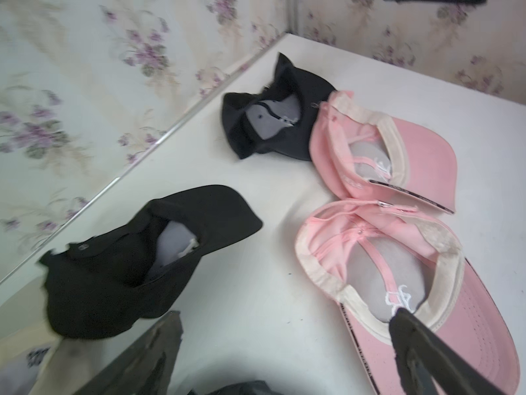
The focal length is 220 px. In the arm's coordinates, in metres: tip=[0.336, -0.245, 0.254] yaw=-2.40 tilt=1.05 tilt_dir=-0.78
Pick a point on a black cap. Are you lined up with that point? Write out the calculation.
Black cap: pixel (104, 292)
Spot straight below the gripper: (303, 339)
Error right in the picture: about -0.185 m
Error up in the picture: about 0.033 m
Picture right, in the arm's axes = (cos(yaw), sin(yaw)) = (cos(-2.40), sin(-2.40)) = (-0.737, -0.675)
Picture up, in the arm's axes = (-sin(yaw), cos(yaw)) = (0.675, -0.737)
Move = error right * picture right + error up * picture up = -0.185 * (-0.737, -0.675) + 0.033 * (0.675, -0.737) = (0.159, 0.101) m
New position = tip + move = (0.336, -0.245) + (0.159, 0.101) = (0.495, -0.144) m
Distance to move = sqrt(0.159^2 + 0.101^2) = 0.188 m
Lined up (within 0.02 m)? 0.188 >= 0.02, so no
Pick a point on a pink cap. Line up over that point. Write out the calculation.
Pink cap: pixel (377, 157)
Spot straight below the gripper: (303, 339)
Error right in the picture: about 0.150 m
Error up in the picture: about 0.266 m
Picture right, in the arm's axes = (cos(yaw), sin(yaw)) = (cos(-2.40), sin(-2.40)) = (-0.737, -0.675)
Picture up, in the arm's axes = (-sin(yaw), cos(yaw)) = (0.675, -0.737)
Move = error right * picture right + error up * picture up = 0.150 * (-0.737, -0.675) + 0.266 * (0.675, -0.737) = (0.069, -0.297) m
New position = tip + move = (0.336, -0.245) + (0.069, -0.297) = (0.405, -0.542) m
Distance to move = sqrt(0.069^2 + (-0.297)^2) = 0.305 m
Lined up to begin with (within 0.02 m)? 0.305 >= 0.02, so no
